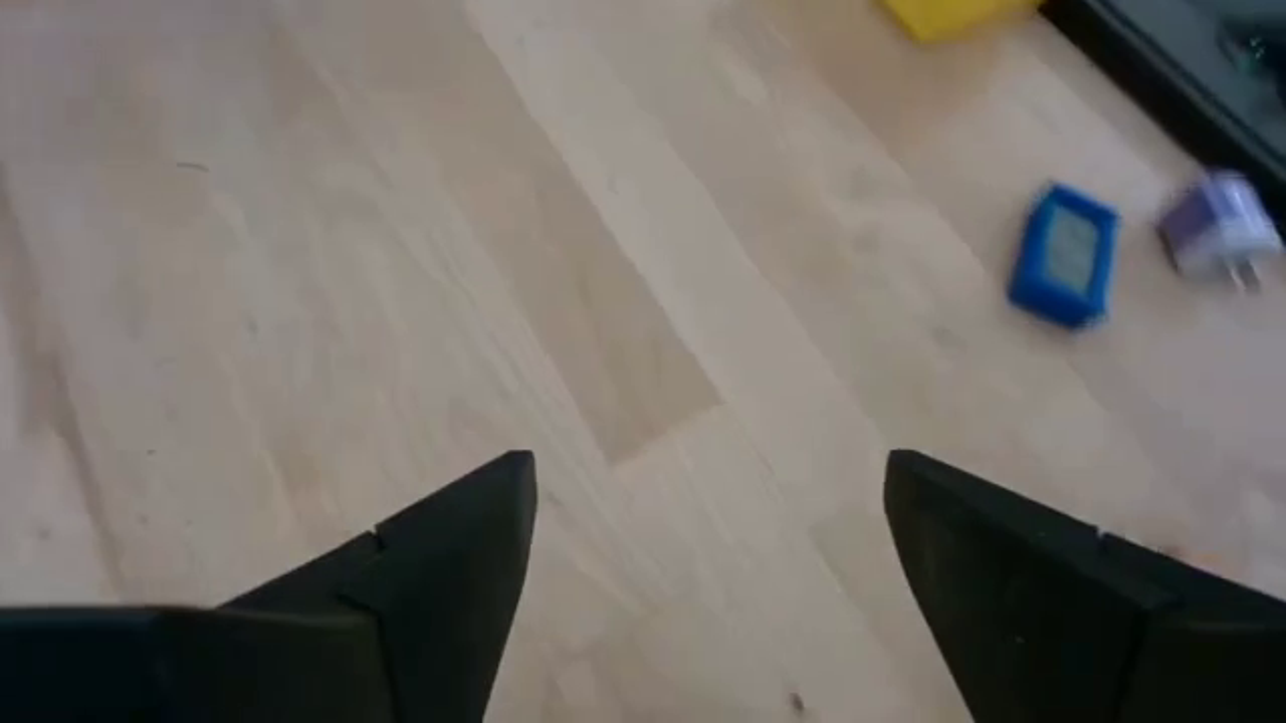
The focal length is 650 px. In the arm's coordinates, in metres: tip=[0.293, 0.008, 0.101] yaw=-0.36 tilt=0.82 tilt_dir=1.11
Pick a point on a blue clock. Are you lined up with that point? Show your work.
Blue clock: at (1059, 280)
Going straight down, the gripper lands at: (645, 569)
Gap right in the image ~ 0.172 m
Gap up in the image ~ 0.116 m
Image right, in the arm's axes = (cos(yaw), sin(yaw)) = (cos(-0.36), sin(-0.36)) = (0.936, -0.352)
Image up, in the arm's axes = (-sin(yaw), cos(yaw)) = (0.352, 0.936)
Move = gap right * image right + gap up * image up = 0.172 * (0.936, -0.352) + 0.116 * (0.352, 0.936) = (0.202, 0.048) m
Goal = tip + move = (0.293, 0.008) + (0.202, 0.048) = (0.495, 0.056) m
Distance to move = sqrt(0.202**2 + 0.048**2) = 0.208 m
Lined up (within 0.02 m)? 0.208 >= 0.02, so no
